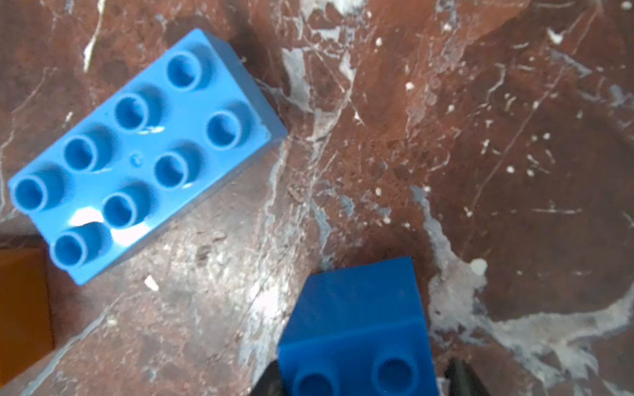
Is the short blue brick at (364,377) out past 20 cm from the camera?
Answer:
no
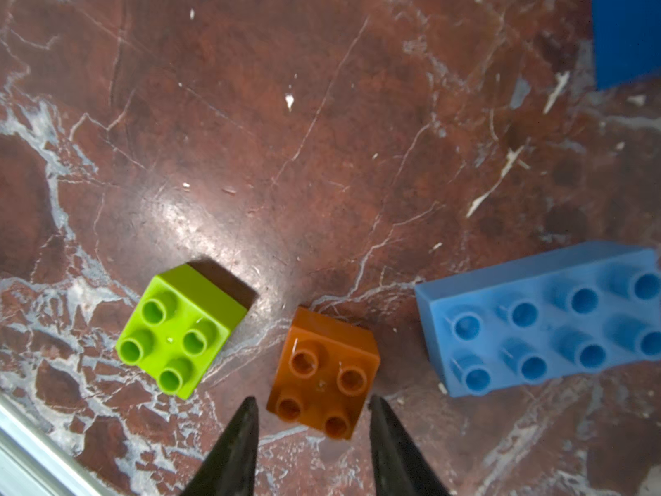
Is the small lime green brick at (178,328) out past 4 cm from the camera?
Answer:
yes
